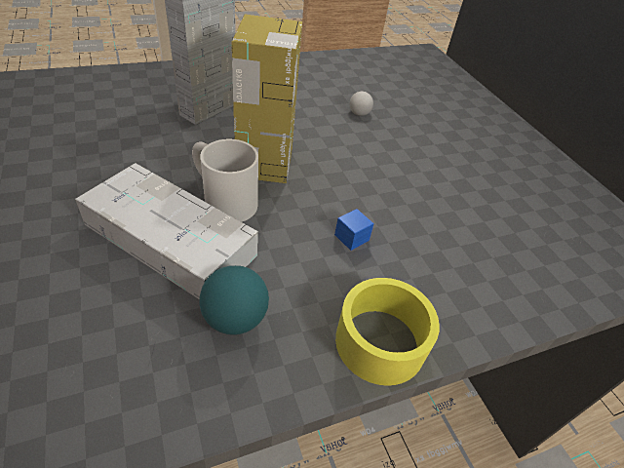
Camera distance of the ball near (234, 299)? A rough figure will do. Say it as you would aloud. forty centimetres
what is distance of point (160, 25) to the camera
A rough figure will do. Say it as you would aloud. one hundred ninety-eight centimetres
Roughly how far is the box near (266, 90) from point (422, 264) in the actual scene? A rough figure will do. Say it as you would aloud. twenty-eight centimetres
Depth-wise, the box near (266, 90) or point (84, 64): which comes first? the box near (266, 90)
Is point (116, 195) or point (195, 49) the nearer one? point (116, 195)
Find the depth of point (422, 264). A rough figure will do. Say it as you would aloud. fifty-four centimetres
